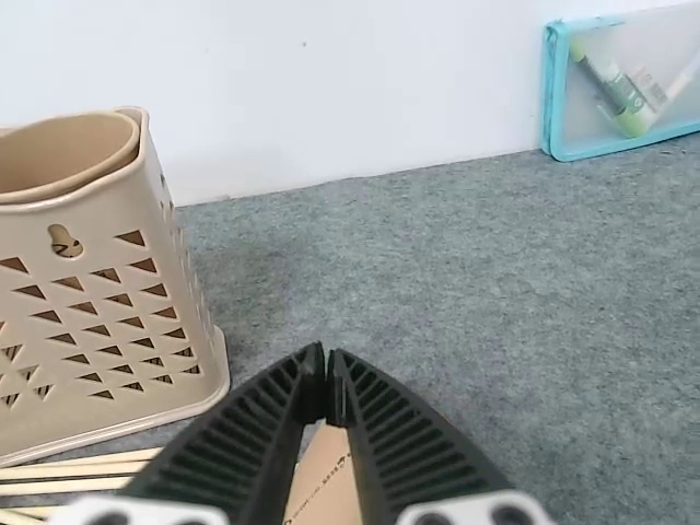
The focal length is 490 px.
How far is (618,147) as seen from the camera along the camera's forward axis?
51.1 cm

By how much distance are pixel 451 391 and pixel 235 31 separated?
13.01 inches

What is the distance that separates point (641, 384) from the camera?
0.28 metres

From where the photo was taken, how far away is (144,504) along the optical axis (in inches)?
2.84

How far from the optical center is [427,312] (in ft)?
1.12

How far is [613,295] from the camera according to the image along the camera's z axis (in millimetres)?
344

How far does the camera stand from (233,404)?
104mm

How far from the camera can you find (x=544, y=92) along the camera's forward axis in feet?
1.61

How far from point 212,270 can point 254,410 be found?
32.0 centimetres

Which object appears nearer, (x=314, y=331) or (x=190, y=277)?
(x=190, y=277)

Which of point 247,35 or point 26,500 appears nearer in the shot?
point 26,500

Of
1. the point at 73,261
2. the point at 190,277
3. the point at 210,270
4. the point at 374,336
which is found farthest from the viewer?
the point at 210,270

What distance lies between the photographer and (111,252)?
0.23m

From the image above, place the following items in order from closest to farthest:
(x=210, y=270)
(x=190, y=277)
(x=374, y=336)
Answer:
(x=190, y=277) < (x=374, y=336) < (x=210, y=270)

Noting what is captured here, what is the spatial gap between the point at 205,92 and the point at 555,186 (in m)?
0.33

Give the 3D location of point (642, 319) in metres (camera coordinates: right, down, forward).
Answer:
(0.186, 0.037, 0.325)

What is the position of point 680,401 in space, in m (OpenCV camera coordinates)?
(0.177, 0.076, 0.272)

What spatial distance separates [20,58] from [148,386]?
0.29 m

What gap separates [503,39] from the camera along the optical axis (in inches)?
17.95

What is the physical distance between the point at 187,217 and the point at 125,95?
116 mm

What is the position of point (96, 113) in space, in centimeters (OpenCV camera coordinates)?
(-13.1, -7.5, 24.7)

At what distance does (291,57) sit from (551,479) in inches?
14.70
